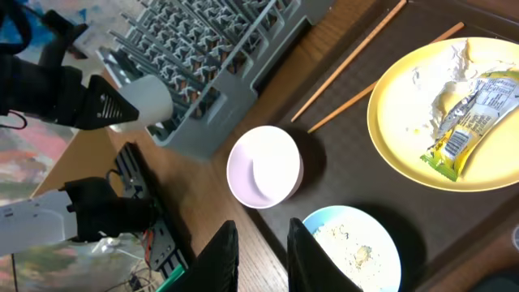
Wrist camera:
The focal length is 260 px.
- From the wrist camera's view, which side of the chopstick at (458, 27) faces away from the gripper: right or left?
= right
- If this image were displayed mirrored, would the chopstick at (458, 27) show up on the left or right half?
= left
